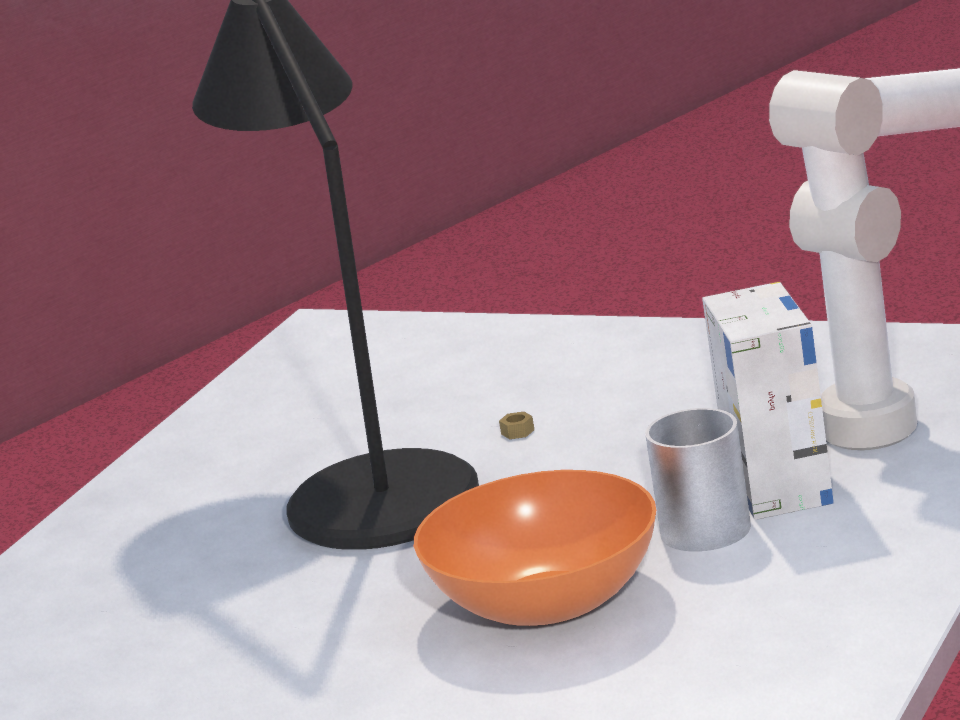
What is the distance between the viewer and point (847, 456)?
2.14m

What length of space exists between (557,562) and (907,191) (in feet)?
10.95

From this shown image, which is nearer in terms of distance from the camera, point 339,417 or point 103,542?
point 103,542

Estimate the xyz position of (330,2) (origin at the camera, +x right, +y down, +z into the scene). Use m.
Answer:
(-0.293, -0.701, 5.154)

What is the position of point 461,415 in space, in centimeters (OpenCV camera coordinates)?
(-1.6, 4.9, 234.4)

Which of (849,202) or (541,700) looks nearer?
(541,700)

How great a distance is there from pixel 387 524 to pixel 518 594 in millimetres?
248

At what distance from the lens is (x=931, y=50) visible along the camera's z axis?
6081 millimetres

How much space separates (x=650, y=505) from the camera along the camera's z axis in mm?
1975

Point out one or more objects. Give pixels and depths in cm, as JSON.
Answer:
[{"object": "nut", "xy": [516, 425], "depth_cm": 227.4}, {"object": "bowl", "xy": [537, 544], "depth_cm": 204.7}]

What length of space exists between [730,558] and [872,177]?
11.268 ft

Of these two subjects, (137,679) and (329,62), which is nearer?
(137,679)

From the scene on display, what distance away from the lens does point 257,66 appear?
2.13 meters

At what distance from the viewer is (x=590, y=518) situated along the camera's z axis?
204.0 centimetres

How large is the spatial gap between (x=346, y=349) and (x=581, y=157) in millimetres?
3237

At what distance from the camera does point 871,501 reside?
6.755 feet

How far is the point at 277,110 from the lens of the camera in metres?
2.13

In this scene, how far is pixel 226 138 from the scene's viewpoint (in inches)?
198.04
